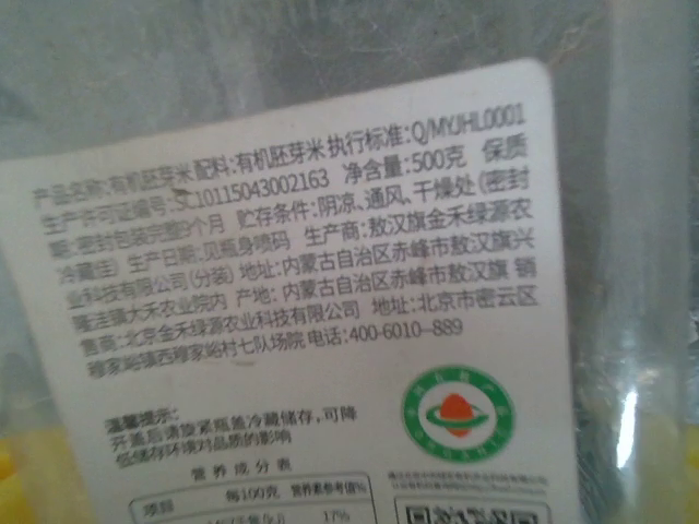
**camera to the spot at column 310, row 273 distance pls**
10.1 cm.

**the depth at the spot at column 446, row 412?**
10.5 cm.

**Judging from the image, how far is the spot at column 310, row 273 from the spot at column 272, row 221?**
1.5 cm.

